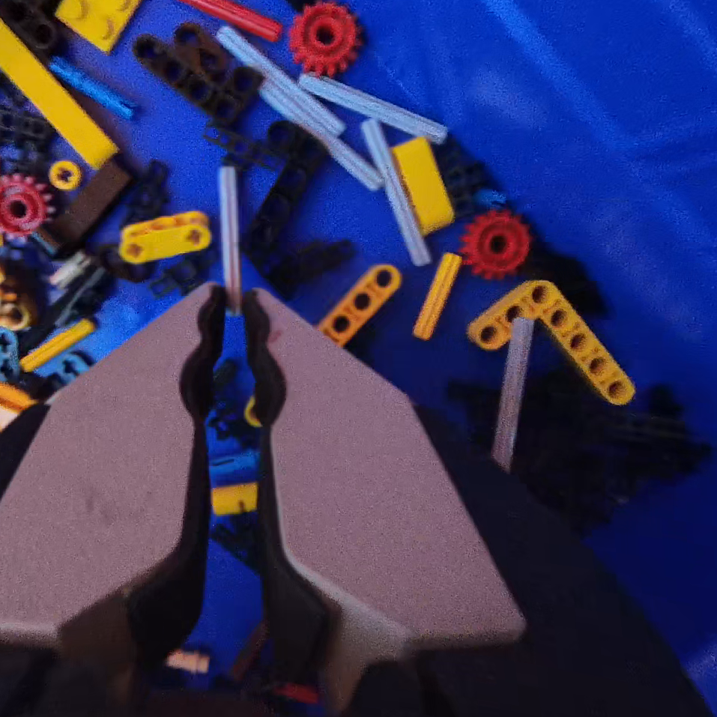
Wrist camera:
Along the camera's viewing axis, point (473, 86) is 14 centimetres out.
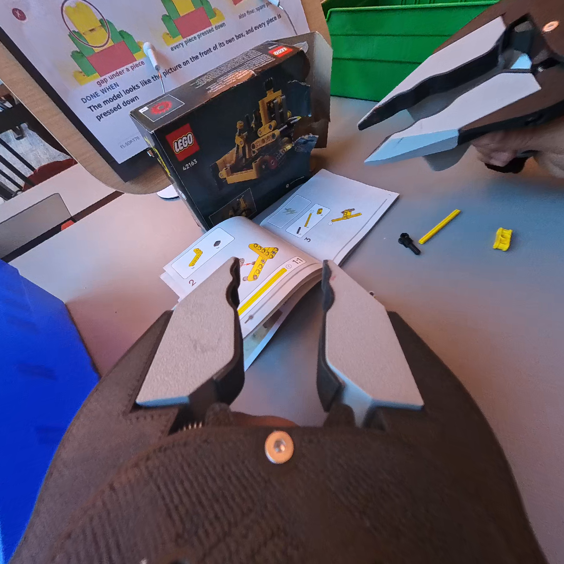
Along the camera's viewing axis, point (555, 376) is 15 centimetres out.
